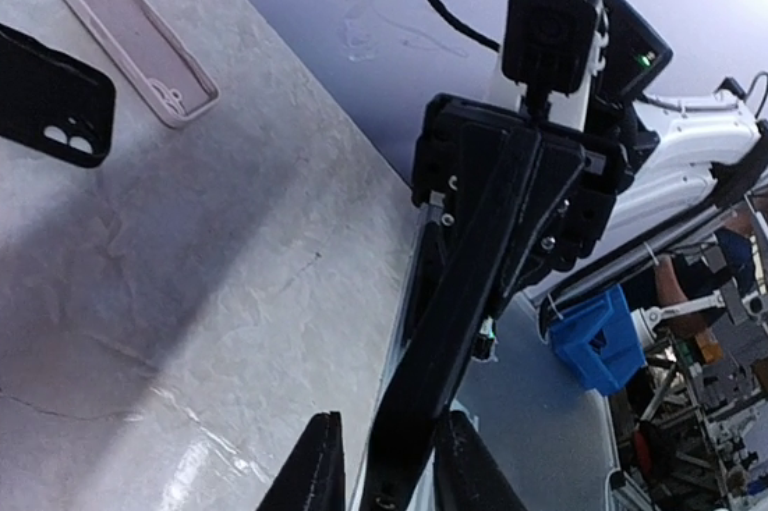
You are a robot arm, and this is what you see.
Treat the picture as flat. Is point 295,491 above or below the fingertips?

below

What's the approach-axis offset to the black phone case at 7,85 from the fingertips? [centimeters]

16.1 cm

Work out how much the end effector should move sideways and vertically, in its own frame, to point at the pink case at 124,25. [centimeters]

left by 20.1 cm, then up by 5.3 cm

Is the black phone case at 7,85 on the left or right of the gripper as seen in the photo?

left

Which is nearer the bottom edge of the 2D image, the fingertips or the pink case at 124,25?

the fingertips

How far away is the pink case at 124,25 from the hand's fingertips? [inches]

14.3 in

